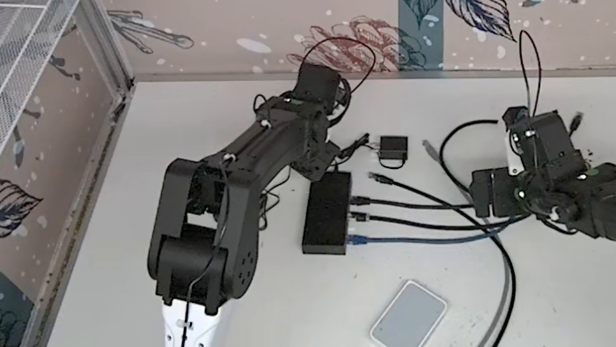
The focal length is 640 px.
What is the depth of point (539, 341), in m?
0.899
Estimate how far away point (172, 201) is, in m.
0.628
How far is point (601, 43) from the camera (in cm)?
123.1
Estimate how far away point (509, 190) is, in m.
0.869
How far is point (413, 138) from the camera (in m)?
1.141
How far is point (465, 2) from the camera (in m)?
1.190
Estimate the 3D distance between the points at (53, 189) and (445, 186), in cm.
68.5
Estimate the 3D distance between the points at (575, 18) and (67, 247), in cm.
98.7
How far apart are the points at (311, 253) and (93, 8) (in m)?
0.599
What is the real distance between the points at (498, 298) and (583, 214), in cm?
29.3
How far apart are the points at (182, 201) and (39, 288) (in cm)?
54.6
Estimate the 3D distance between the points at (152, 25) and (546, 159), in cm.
81.7
